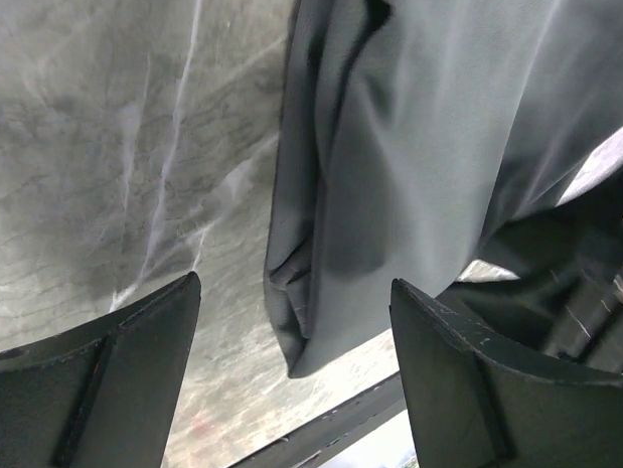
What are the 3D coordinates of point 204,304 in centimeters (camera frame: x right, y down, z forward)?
(-4.9, 3.2, 17.8)

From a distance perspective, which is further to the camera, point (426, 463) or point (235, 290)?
point (235, 290)

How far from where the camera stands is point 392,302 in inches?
5.86

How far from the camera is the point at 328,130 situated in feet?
0.450

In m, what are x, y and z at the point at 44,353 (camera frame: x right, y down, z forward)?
(-0.052, 0.023, 0.075)

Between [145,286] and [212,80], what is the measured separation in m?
0.082

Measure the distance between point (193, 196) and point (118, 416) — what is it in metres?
0.076

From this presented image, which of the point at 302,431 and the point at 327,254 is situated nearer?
the point at 327,254

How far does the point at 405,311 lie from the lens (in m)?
0.128

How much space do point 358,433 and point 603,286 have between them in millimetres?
371

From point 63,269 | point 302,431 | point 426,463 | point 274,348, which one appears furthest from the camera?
point 302,431

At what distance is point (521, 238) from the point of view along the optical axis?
23.7cm

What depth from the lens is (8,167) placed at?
0.103 meters

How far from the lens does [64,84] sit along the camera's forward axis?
99 mm

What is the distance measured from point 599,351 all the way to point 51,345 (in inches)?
7.61

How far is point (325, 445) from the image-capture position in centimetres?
39.6

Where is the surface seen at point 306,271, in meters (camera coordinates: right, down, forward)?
(-0.002, 0.017, 0.181)

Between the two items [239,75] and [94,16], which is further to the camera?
[239,75]

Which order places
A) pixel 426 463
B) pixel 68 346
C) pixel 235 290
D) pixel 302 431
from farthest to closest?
pixel 302 431 > pixel 235 290 > pixel 426 463 > pixel 68 346

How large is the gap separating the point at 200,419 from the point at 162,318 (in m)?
0.157

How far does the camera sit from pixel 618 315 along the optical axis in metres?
0.148

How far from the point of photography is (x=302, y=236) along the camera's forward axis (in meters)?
0.180

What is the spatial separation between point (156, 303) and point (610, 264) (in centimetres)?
15.3
